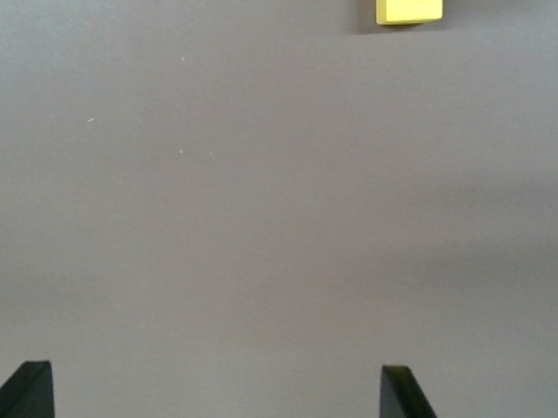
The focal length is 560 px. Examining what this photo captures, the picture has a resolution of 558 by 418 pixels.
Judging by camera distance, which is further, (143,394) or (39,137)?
(143,394)

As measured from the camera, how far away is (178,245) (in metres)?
0.587

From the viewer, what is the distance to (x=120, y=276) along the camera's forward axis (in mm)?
594

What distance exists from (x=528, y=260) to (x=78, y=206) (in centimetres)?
47.5

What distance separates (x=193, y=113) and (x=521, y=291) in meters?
0.393

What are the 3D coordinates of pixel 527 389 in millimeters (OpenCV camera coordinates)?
(274, 200, 637)

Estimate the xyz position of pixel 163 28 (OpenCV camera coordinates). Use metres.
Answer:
(-0.113, -0.176, 0.530)

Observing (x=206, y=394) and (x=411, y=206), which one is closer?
(x=411, y=206)

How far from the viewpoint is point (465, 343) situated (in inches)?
24.48

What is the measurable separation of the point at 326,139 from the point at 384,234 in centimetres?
11.7

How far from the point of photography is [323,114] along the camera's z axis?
556 millimetres

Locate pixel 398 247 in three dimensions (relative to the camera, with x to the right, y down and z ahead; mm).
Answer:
(125, 39, 593)

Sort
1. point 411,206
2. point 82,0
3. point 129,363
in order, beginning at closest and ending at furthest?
point 82,0 → point 411,206 → point 129,363

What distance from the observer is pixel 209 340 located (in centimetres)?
61.6

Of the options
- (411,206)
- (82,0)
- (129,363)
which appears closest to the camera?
(82,0)

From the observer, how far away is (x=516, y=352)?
0.625 metres

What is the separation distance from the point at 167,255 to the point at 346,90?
9.92 inches

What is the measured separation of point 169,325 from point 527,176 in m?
0.406

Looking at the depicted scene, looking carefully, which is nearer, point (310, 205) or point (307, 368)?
point (310, 205)

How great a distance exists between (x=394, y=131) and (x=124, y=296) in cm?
33.2

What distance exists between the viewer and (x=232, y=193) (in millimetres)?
574

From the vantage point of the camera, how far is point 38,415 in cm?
14.4

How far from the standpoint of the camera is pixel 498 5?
533 mm
